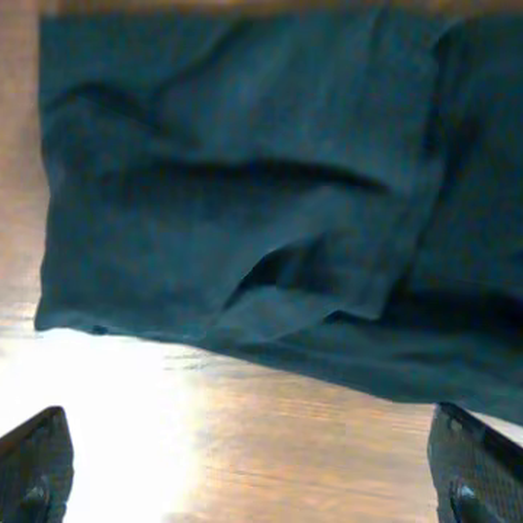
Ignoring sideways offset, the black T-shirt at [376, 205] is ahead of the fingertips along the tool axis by 0.115 m.
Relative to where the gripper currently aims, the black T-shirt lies 0.051 m to the right and 0.007 m up.
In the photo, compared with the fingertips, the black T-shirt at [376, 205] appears higher.
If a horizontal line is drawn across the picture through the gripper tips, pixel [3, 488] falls below it.
